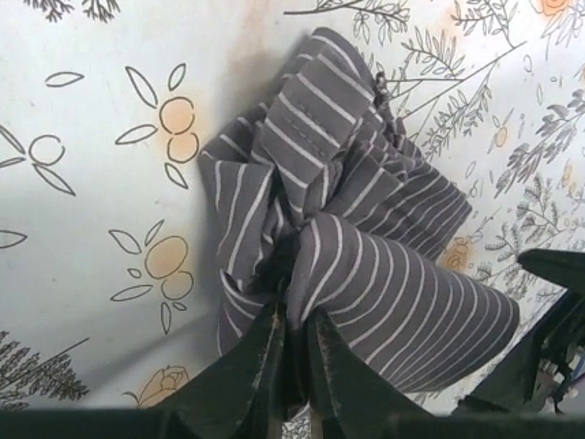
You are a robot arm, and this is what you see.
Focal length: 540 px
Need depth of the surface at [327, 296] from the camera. 136 millimetres, roughly.
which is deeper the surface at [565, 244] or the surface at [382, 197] Farther: the surface at [565, 244]
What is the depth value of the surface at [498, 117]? Depth: 239 millimetres.
